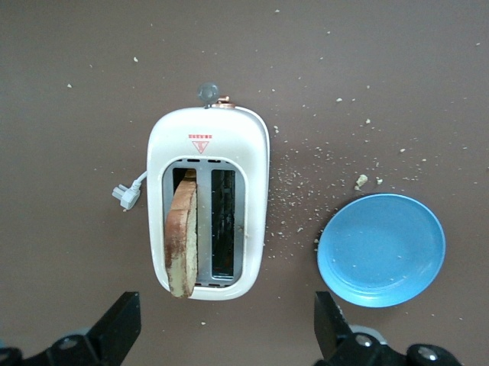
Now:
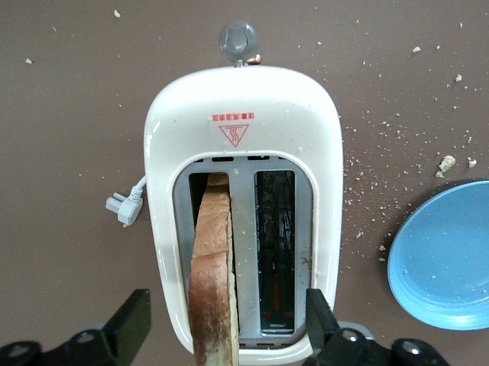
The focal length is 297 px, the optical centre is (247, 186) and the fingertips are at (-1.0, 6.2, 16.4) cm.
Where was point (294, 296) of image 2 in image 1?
[233, 252]
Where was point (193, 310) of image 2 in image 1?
[166, 235]
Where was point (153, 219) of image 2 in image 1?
[148, 194]
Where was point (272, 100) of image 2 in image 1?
[222, 128]
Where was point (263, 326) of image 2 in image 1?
[214, 273]
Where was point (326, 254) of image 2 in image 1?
[253, 223]
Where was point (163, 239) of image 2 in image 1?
[154, 207]
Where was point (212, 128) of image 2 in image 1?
[188, 142]
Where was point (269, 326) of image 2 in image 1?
[218, 274]
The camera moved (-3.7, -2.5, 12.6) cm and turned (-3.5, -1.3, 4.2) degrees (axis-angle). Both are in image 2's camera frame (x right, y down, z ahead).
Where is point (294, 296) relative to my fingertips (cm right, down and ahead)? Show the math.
Same point in image 1: (233, 252)
Lens distortion: small
With the camera's turn undone = (233, 252) rotated by (3.5, 1.3, -4.2) degrees = (244, 234)
Shift in y = 234 − 296 = -62 px
Pixels from centre = 234 − 186 = 48 px
Depth = (focal length × move down − pixels from centre × move ahead) / shift = (297 × (-2.5) − 48 × 12.6) / (-62) = (-742.5 − 604.8) / (-62) = -1347.3 / (-62) = 21.7 cm
Right of the camera = (x − centre x) × depth / focal length = (294 − 247) × 21.7 / 297 = 3.4 cm
Down from the camera = (y − centre y) × depth / focal length = (296 − 186) × 21.7 / 297 = 8.0 cm
Offset = (right, down, depth) − fingertips = (3.4, 8.0, 21.7) − (-1.0, 6.2, 16.4) = (4.4, 1.8, 5.3) cm
Is that point where the fingertips would close? no
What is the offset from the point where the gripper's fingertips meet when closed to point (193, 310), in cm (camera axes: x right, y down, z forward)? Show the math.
Same point in image 1: (166, 235)
Lens distortion: small
With the camera's turn undone = (166, 235) rotated by (3.5, 1.3, -4.2) degrees = (177, 222)
Shift in y = 222 − 310 = -88 px
Pixels from centre = 222 − 186 = 36 px
Depth = (focal length × move down − pixels from centre × move ahead) / shift = (297 × (-2.5) − 36 × 12.6) / (-88) = (-742.5 − 453.6) / (-88) = -1196.1 / (-88) = 13.6 cm
Right of the camera = (x − centre x) × depth / focal length = (193 − 247) × 13.6 / 297 = -2.5 cm
Down from the camera = (y − centre y) × depth / focal length = (310 − 186) × 13.6 / 297 = 5.7 cm
Offset = (right, down, depth) − fingertips = (-2.5, 5.7, 13.6) − (-1.0, 6.2, 16.4) = (-1.5, -0.5, -2.8) cm
Is that point where the fingertips would close? maybe
